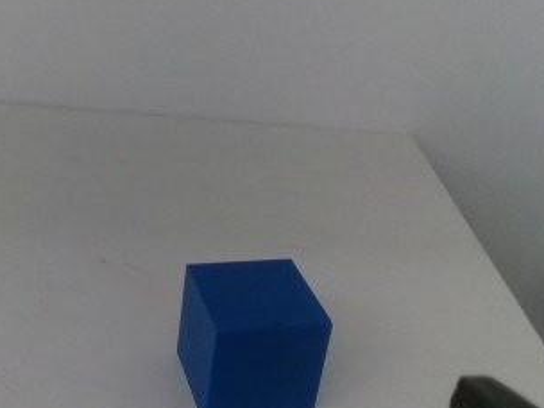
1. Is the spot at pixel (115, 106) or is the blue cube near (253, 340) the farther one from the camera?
The spot at pixel (115, 106).
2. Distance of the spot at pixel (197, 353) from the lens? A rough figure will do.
352 mm.
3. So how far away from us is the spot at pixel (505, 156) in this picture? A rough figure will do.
703 mm.
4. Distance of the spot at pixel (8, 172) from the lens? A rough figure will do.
512 mm.
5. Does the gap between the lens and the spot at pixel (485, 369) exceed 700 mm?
No.
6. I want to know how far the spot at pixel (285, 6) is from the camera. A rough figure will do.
617 mm.
